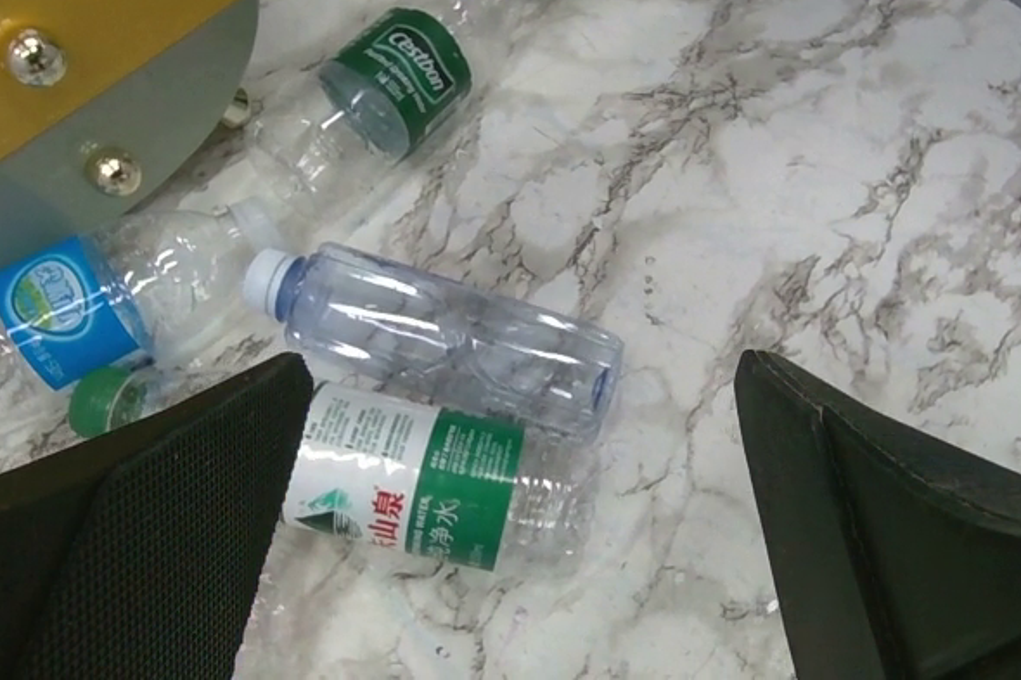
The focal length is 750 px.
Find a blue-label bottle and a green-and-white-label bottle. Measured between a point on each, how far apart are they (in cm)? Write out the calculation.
Blue-label bottle: at (77, 308), depth ≈ 31.9 cm
Green-and-white-label bottle: at (423, 493), depth ≈ 29.8 cm
Offset in the image plane ≈ 16.9 cm
Depth offset = 31.9 − 29.8 = 2.1 cm
Total distance = √(offset in the image plane² + depth offset²) = √(16.9² + 2.1²) = 17.0 cm
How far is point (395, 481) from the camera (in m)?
0.298
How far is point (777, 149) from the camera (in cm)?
47.2
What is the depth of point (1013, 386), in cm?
41.7
